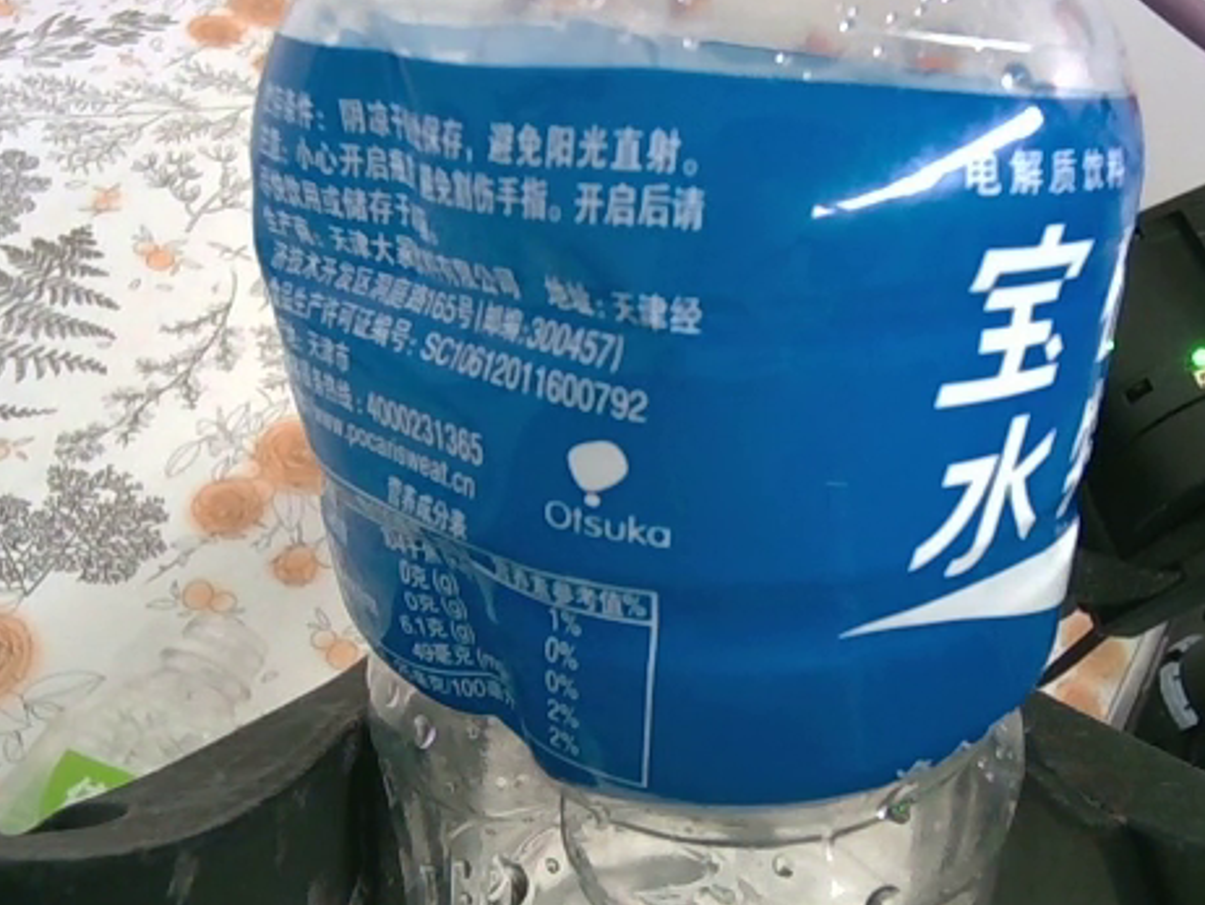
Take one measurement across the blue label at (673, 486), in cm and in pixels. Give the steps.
True span ≈ 4.5 cm
Edges: (652, 793), (703, 75)
Apparent span = √((703 − 652)² + (793 − 75)²) = 720 px
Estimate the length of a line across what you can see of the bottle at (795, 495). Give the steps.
True span ≈ 5.2 cm
Edges: (327, 495), (1073, 495)
Apparent span = 1073 − 327 = 746 px
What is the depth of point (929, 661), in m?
0.067
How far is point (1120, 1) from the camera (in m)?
0.658
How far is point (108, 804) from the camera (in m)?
0.073
